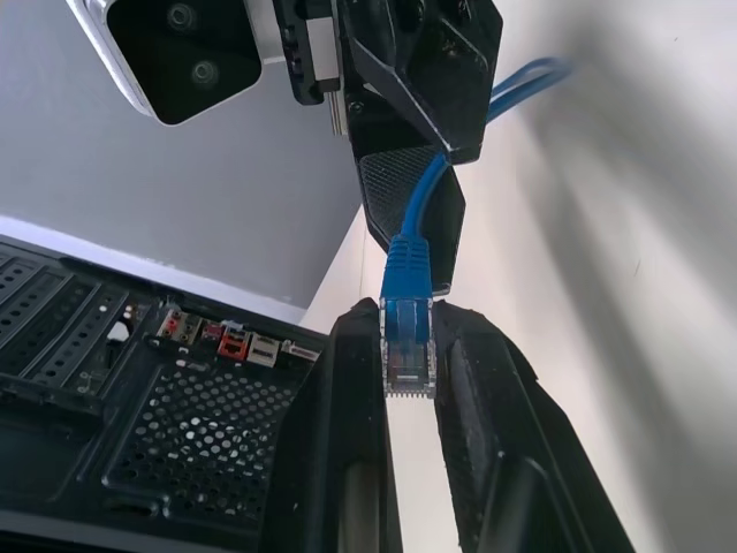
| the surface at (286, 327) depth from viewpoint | 38.1 cm |
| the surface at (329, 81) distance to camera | 15.3 cm |
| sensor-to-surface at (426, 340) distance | 8.9 cm |
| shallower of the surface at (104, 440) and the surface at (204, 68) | the surface at (204, 68) |
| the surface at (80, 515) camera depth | 22.8 cm |
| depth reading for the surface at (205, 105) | 14.7 cm |
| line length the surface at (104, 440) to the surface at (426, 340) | 25.0 cm |
